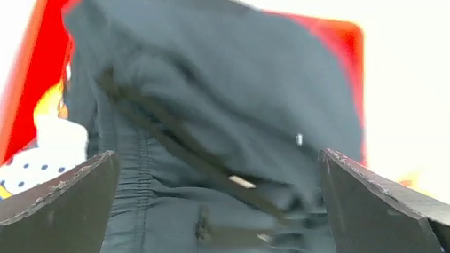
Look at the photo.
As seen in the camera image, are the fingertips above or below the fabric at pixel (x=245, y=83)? below
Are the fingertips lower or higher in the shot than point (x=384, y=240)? higher
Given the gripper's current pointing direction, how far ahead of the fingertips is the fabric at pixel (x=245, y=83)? 13.1cm
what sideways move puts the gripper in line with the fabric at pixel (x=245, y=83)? right by 2.5cm
